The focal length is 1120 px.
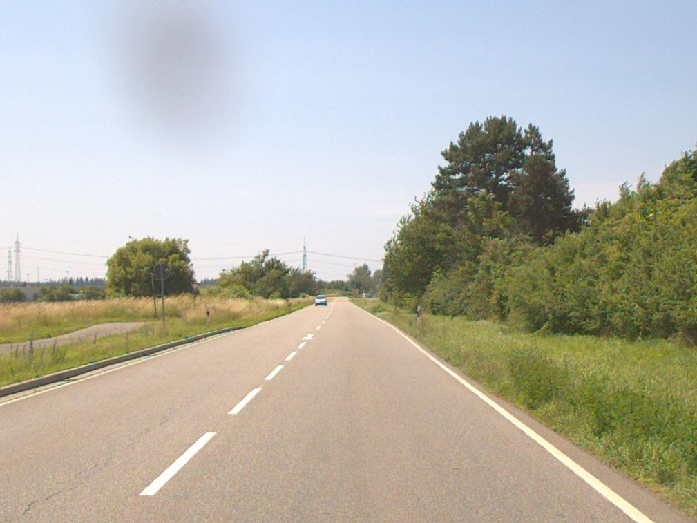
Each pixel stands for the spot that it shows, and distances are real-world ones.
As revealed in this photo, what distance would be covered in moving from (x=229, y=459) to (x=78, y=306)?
6237 cm

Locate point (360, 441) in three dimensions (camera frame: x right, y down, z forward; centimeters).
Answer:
(13, 179, 1161)

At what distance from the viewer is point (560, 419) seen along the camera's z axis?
43.5 ft

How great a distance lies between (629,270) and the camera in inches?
1101

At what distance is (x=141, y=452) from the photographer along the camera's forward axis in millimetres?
11118

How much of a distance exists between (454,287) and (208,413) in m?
60.3

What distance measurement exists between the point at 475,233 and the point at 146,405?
202 feet

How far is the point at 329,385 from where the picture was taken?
1892 cm

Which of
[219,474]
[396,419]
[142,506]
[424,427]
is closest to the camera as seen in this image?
[142,506]

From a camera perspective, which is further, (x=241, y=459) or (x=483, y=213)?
(x=483, y=213)

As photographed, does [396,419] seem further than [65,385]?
No

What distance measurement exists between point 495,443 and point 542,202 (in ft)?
195

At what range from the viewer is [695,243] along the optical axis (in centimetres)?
2116

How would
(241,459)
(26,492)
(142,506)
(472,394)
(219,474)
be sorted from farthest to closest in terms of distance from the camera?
1. (472,394)
2. (241,459)
3. (219,474)
4. (26,492)
5. (142,506)

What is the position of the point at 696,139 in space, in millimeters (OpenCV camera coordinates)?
(10236, -3402, 32594)

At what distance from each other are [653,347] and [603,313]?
7.37 m

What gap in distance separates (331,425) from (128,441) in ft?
7.97

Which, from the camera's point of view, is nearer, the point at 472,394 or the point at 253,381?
the point at 472,394

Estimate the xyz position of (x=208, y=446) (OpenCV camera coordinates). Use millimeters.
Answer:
(-1429, 1806, 11409)

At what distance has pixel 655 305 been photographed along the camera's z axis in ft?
86.0

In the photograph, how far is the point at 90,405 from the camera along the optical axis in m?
16.5

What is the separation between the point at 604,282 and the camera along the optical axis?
30.2 m

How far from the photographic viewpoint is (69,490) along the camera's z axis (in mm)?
8936
